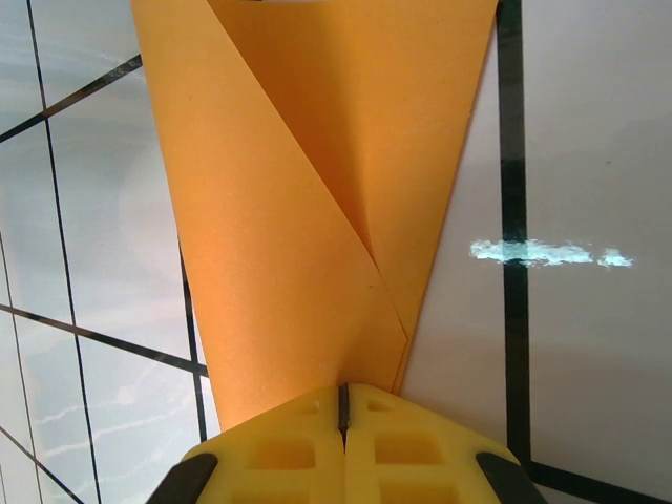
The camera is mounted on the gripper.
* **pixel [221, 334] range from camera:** 99 millimetres
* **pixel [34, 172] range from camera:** 204 millimetres
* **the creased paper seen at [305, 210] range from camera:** 85 millimetres
